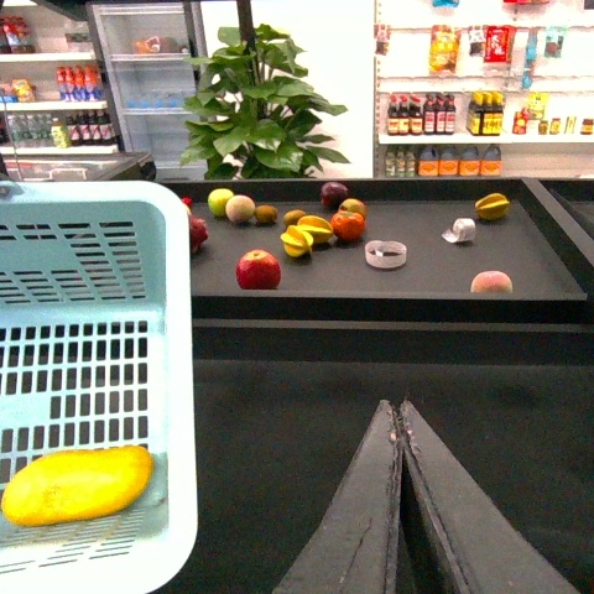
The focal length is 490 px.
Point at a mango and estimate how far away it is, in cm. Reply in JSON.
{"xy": [77, 484], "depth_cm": 41.9}
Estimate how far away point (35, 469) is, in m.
0.422
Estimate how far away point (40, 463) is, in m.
0.430
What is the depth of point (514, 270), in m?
1.082
